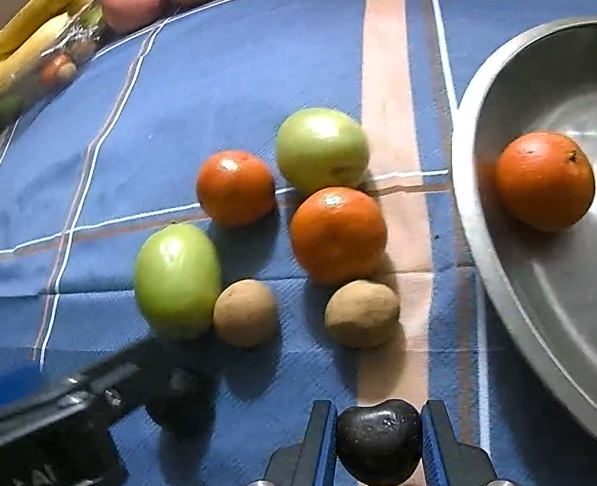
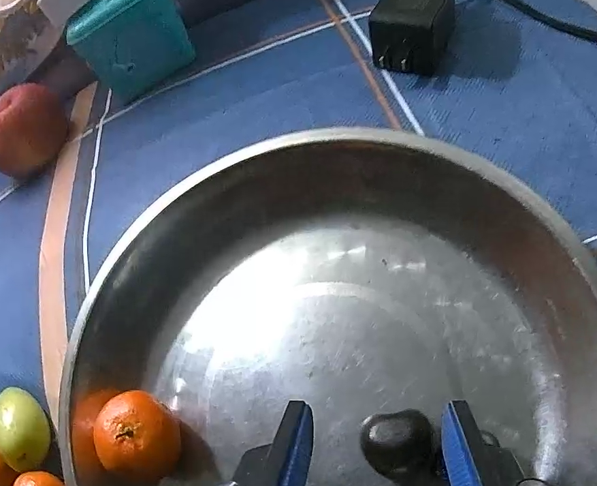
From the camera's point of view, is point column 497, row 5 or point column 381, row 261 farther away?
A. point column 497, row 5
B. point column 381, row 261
A
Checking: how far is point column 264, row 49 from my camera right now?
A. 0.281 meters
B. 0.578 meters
A
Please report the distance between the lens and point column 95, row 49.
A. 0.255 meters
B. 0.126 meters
A
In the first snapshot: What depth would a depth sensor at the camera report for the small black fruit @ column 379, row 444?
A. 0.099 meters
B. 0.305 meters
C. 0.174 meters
A
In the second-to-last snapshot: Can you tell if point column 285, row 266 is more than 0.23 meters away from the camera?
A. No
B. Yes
A
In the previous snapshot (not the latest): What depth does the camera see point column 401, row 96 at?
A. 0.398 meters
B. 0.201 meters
B
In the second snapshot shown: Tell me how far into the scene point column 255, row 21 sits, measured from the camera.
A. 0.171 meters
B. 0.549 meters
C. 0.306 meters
C
